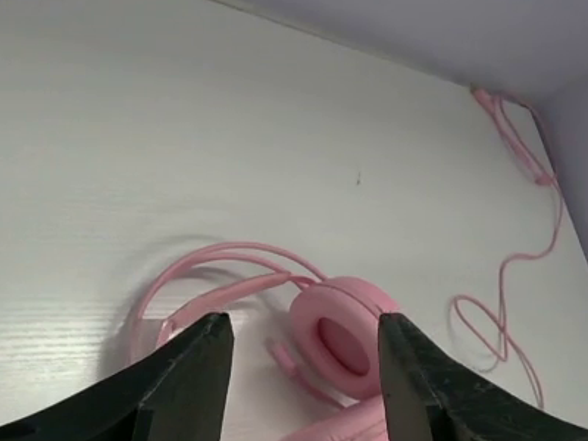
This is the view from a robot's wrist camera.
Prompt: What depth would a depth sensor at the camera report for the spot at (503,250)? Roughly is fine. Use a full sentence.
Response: Along the camera's viewing axis, the spot at (503,250) is 73 cm out.

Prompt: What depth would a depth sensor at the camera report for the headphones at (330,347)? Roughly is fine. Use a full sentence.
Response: The distance from the camera to the headphones at (330,347) is 44 cm.

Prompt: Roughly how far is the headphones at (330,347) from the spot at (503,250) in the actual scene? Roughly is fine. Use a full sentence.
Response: The distance of the headphones at (330,347) from the spot at (503,250) is about 39 cm.

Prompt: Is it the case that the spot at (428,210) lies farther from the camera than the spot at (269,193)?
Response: yes

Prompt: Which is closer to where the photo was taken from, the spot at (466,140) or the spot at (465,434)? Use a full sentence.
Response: In this photo, of the spot at (466,140) and the spot at (465,434), the one closer to the camera is the spot at (465,434).

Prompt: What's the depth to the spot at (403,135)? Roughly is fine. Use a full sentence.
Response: The z-distance from the camera to the spot at (403,135) is 71 cm.

